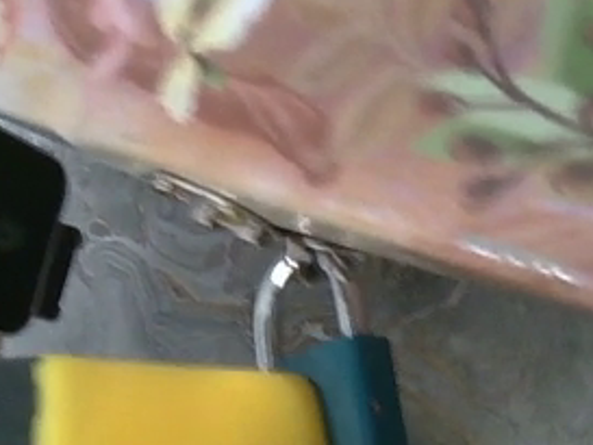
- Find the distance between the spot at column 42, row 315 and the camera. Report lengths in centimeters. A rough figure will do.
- Roughly 19 cm.
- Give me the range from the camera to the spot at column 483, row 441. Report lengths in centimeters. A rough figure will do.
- About 16 cm.
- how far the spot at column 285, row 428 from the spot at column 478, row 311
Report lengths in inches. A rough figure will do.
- Estimated: 3 in.
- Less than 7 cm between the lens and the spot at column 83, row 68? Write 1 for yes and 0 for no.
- 0
